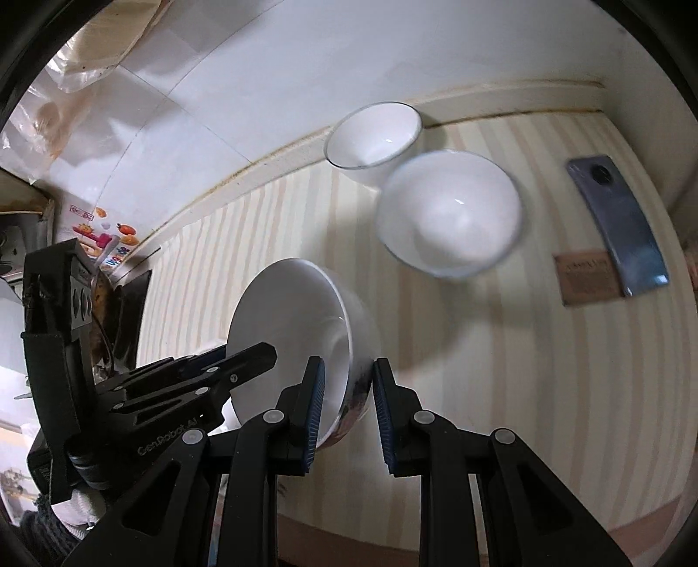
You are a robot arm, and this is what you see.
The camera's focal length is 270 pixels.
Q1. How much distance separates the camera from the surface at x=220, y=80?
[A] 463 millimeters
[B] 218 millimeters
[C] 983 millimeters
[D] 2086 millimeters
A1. [B]

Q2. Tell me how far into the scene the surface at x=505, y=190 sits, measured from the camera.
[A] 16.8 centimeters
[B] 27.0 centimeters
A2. [A]

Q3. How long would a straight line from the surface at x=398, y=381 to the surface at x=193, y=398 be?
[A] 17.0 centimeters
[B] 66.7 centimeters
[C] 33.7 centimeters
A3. [A]

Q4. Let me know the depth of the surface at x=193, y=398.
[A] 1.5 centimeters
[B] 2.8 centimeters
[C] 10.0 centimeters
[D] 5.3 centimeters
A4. [C]

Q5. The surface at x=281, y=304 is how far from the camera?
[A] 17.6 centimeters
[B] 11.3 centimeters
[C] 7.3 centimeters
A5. [A]

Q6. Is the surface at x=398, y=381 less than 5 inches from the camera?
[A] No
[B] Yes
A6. [A]

